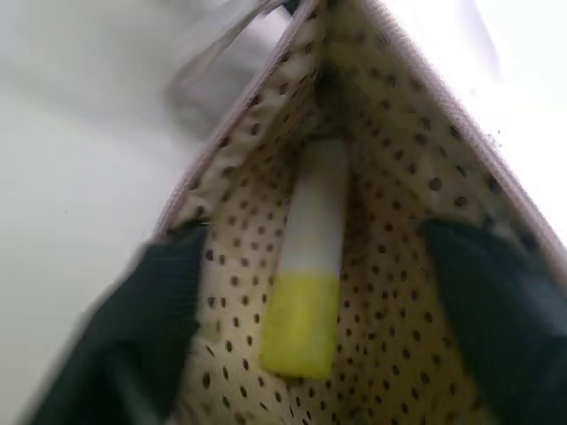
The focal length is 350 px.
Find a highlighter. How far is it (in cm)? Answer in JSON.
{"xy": [305, 291], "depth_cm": 11.8}
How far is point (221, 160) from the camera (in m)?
0.089
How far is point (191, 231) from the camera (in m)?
0.084
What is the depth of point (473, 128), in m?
0.074
